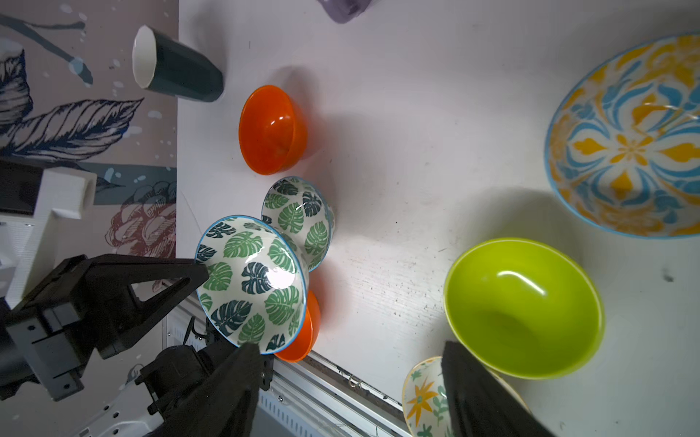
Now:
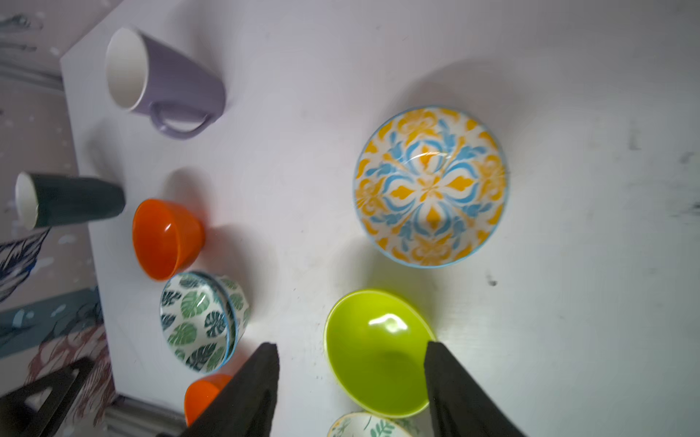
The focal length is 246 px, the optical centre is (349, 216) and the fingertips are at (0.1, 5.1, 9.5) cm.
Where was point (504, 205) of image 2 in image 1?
out of view
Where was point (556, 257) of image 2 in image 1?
out of view
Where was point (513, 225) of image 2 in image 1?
out of view
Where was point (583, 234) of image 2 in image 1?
out of view
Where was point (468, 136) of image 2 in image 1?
out of view
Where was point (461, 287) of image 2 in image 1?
[620, 271]
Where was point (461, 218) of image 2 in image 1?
[670, 193]
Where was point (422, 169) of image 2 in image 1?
[629, 124]
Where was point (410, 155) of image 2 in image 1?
[623, 103]
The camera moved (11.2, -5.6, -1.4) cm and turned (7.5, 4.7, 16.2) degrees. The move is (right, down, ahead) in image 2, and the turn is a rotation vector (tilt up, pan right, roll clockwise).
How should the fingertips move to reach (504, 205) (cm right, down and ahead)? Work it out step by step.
Same point in image 1: out of view, so can't triangulate
Estimated depth: about 18.3 cm
Right of the camera = (x - centre x) * depth / focal length = (504 - 349) * 18.3 / 246 = 11.5 cm
Down from the camera = (y - centre y) * depth / focal length = (205 - 216) * 18.3 / 246 = -0.8 cm
From the fingertips = (right, down, depth) - fingertips = (11.5, -0.8, 18.3) - (0.1, 5.1, 9.5) = (11.4, -5.9, 8.8) cm
If I closed now, would that point be between the fingertips? no
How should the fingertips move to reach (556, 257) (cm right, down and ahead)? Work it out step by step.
Same point in image 1: out of view, so can't triangulate
Estimated depth: about 21.0 cm
Right of the camera: about 17.7 cm
Down from the camera: about 3.3 cm
From the fingertips = (right, down, depth) - fingertips = (17.7, 3.3, 21.0) - (0.1, 5.1, 9.5) = (17.6, -1.8, 11.5) cm
If I closed now, would that point be between the fingertips? no
